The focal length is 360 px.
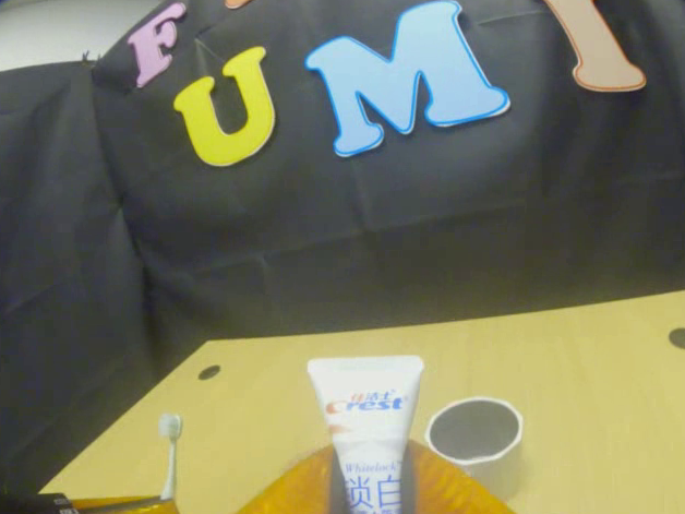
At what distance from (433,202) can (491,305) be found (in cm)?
24.3

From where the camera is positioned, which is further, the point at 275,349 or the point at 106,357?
the point at 106,357

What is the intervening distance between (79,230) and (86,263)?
123mm

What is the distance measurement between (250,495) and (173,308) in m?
0.872

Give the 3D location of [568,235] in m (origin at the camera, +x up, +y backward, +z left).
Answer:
(0.056, -0.515, -0.387)

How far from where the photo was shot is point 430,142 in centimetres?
58.2

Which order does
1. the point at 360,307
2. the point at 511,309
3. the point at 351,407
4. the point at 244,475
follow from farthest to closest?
the point at 360,307
the point at 511,309
the point at 244,475
the point at 351,407

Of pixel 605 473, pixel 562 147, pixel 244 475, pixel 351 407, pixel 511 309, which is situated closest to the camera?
pixel 351 407

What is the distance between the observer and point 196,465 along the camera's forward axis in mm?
368

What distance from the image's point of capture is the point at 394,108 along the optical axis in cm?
59.3

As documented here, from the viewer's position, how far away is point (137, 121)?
0.892m

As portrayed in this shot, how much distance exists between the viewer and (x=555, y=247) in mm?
531

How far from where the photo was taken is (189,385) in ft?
1.987

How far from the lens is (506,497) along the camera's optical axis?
210mm

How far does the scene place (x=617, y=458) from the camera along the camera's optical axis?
0.622 feet

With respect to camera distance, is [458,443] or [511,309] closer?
[458,443]

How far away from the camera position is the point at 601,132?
0.437 m

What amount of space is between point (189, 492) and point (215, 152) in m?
0.800

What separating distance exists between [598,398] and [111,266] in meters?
1.235

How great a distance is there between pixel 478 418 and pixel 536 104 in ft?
1.805

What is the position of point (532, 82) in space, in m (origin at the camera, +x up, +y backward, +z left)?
(0.355, -0.463, -0.309)

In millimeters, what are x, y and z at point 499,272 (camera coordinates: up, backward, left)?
(-25, -589, -282)

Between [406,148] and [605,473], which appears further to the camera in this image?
[406,148]
